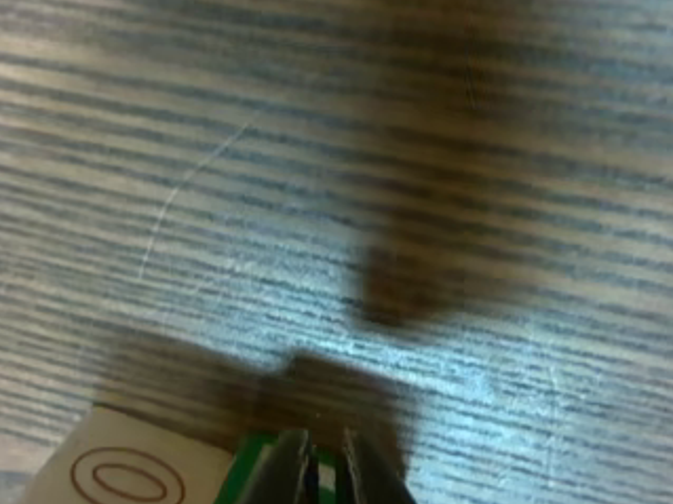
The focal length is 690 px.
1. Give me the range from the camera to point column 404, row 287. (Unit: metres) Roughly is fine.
About 0.11 m.
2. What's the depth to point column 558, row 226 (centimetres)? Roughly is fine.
About 10 cm.
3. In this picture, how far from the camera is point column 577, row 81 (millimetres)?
About 92 mm.
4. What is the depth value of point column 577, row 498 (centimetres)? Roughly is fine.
About 12 cm.
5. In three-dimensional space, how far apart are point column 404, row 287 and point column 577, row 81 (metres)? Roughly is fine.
About 0.04 m.
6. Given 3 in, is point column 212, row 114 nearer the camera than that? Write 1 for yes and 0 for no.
0
